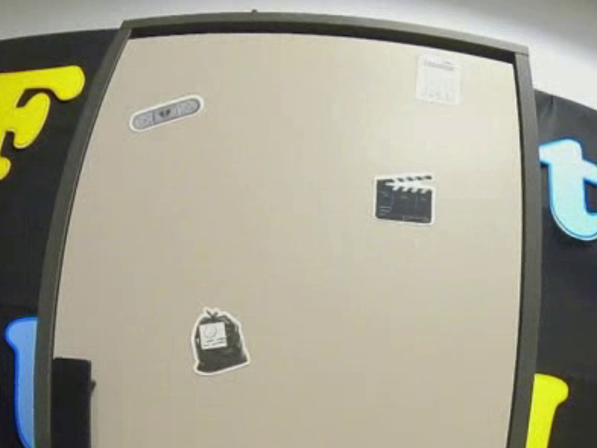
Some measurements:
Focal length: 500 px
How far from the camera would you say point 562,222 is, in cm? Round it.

100 centimetres

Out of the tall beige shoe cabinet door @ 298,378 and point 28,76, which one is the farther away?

point 28,76

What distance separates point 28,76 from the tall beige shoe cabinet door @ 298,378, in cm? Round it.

97 centimetres

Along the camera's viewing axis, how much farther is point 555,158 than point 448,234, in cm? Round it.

68 centimetres

